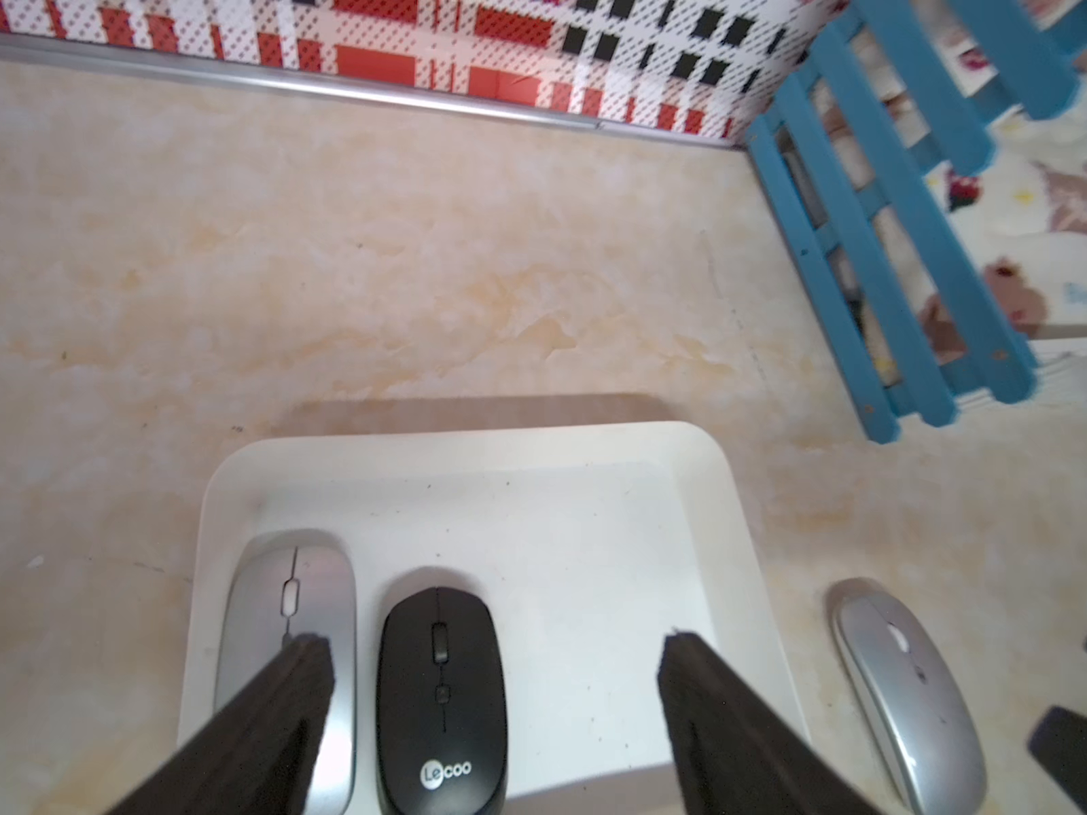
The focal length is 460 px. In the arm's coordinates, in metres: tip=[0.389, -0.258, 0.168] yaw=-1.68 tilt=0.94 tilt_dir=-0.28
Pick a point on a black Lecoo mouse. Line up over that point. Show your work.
Black Lecoo mouse: pixel (439, 705)
Spot straight below the gripper: (426, 649)
Gap right in the image: about 0.006 m
Gap up in the image: about -0.020 m
Image right, in the arm's axes = (cos(yaw), sin(yaw)) = (cos(-1.68), sin(-1.68)) = (-0.109, -0.994)
Image up, in the arm's axes = (-sin(yaw), cos(yaw)) = (0.994, -0.109)
Move = gap right * image right + gap up * image up = 0.006 * (-0.109, -0.994) + (-0.020) * (0.994, -0.109) = (-0.021, -0.004) m
New position = tip + move = (0.389, -0.258) + (-0.021, -0.004) = (0.368, -0.262) m
Length of the move = sqrt((-0.021)^2 + (-0.004)^2) = 0.021 m
Already lined up (within 0.02 m)? 0.021 >= 0.02, so no
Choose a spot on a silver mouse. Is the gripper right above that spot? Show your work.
Silver mouse: pixel (291, 600)
Spot straight below the gripper: (426, 649)
Gap right in the image: about -0.061 m
Gap up in the image: about 0.019 m
Image right, in the arm's axes = (cos(yaw), sin(yaw)) = (cos(-1.68), sin(-1.68)) = (-0.109, -0.994)
Image up, in the arm's axes = (-sin(yaw), cos(yaw)) = (0.994, -0.109)
Move = gap right * image right + gap up * image up = -0.061 * (-0.109, -0.994) + 0.019 * (0.994, -0.109) = (0.026, 0.059) m
New position = tip + move = (0.389, -0.258) + (0.026, 0.059) = (0.415, -0.199) m
Length of the move = sqrt(0.026^2 + 0.059^2) = 0.064 m
Lined up (within 0.02 m)? 0.064 >= 0.02, so no
